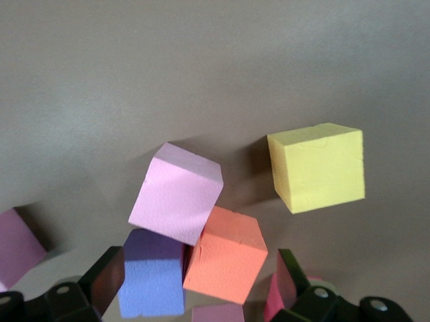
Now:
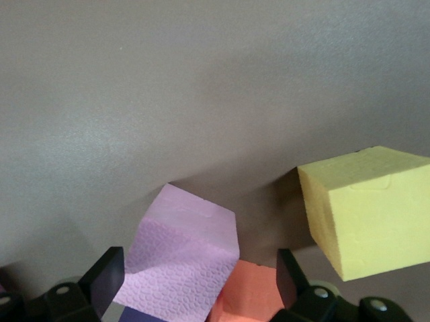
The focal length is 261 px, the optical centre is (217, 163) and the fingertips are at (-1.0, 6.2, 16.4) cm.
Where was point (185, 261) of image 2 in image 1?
[184, 190]
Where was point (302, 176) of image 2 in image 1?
[269, 142]
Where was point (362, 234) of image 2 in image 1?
[306, 179]
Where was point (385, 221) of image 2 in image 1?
[322, 170]
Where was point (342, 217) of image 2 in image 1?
[293, 166]
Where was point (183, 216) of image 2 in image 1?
[180, 161]
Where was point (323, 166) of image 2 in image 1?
[285, 134]
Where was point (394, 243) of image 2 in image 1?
[328, 186]
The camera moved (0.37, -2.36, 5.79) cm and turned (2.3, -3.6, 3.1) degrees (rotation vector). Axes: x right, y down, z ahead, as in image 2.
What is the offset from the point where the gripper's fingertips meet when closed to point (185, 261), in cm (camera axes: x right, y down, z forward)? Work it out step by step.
In image 1: (184, 190)
Lens distortion: small
Corrected for the turn = (184, 190) rotated by (-2.3, 3.6, -3.1) degrees = (202, 202)
Parallax in y = 202 - 261 = -59 px
Pixels from centre = 202 - 163 = 39 px
Depth = (focal length * move down - pixels from centre * move ahead) / parallax = (261 * (-2.36) - 39 * 5.79) / (-59) = (-615.96 - 225.81) / (-59) = -841.77 / (-59) = 14.3 cm
Right of the camera = (x - centre x) * depth / focal length = (185 - 217) * 14.3 / 261 = -1.8 cm
Down from the camera = (y - centre y) * depth / focal length = (261 - 163) * 14.3 / 261 = 5.4 cm
Offset = (right, down, depth) - fingertips = (-1.8, 5.4, 14.3) - (-1.0, 6.2, 16.4) = (-0.8, -0.8, -2.1) cm
If I closed now, would that point be between the fingertips? maybe
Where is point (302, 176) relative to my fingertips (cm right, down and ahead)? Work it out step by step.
In image 1: (269, 142)
Lens distortion: small
Corrected for the turn = (269, 142) rotated by (-2.3, 3.6, -3.1) degrees = (285, 149)
Parallax in y = 149 - 176 = -27 px
Pixels from centre = 149 - 163 = -14 px
Depth = (focal length * move down - pixels from centre * move ahead) / parallax = (261 * (-2.36) - (-14) * 5.79) / (-27) = (-615.96 - (-81.06)) / (-27) = -534.9 / (-27) = 19.8 cm
Right of the camera = (x - centre x) * depth / focal length = (302 - 217) * 19.8 / 261 = 6.4 cm
Down from the camera = (y - centre y) * depth / focal length = (176 - 163) * 19.8 / 261 = 1.0 cm
Offset = (right, down, depth) - fingertips = (6.4, 1.0, 19.8) - (-1.0, 6.2, 16.4) = (7.4, -5.2, 3.4) cm
If I closed now, would that point be between the fingertips? no
